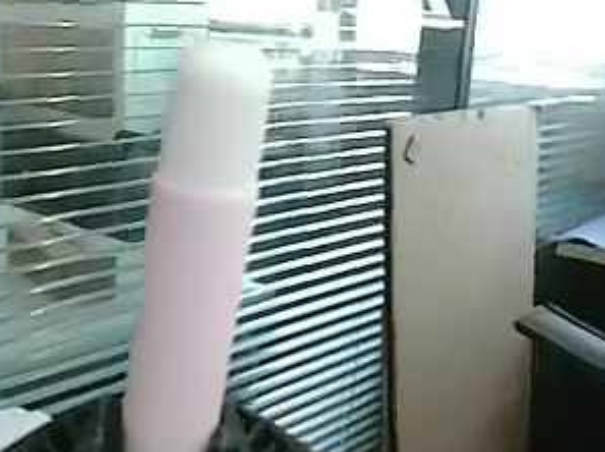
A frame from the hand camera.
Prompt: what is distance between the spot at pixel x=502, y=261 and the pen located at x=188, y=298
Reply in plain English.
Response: I'd say 141.0 centimeters.

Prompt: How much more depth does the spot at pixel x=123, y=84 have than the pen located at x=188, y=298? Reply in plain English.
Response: That's about 78.7 centimeters.

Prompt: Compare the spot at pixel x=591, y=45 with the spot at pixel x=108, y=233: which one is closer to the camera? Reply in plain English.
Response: The spot at pixel x=108, y=233, by the look of it.

